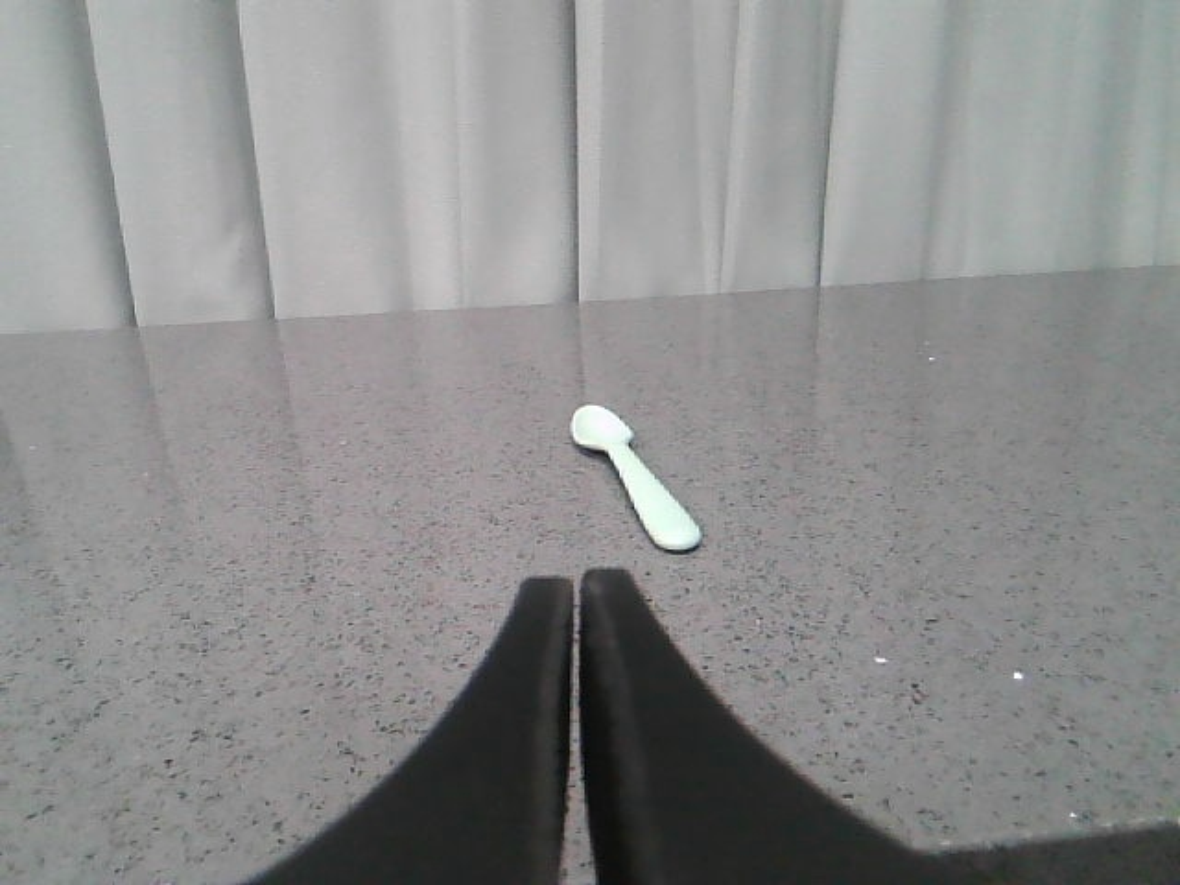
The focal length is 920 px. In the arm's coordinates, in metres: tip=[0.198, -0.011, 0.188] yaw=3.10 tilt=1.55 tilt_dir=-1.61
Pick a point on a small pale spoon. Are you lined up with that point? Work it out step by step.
Small pale spoon: at (596, 428)
Spot straight below the gripper: below the image
Error right in the image ≈ 0.023 m
Error up in the image ≈ 0.372 m
Image right, in the arm's axes = (cos(yaw), sin(yaw)) = (cos(3.10), sin(3.10)) = (-0.999, 0.042)
Image up, in the arm's axes = (-sin(yaw), cos(yaw)) = (-0.042, -0.999)
Move = error right · image right + error up · image up = 0.023 · (-0.999, 0.042) + 0.372 · (-0.042, -0.999) = (-0.039, -0.371) m
Goal = tip + move = (0.198, -0.011) + (-0.039, -0.371) = (0.159, -0.382) m
Distance to move = √((-0.039)² + (-0.371)²) = 0.373 m
Lined up (within 0.02 m)? 0.373 ≥ 0.02, so no
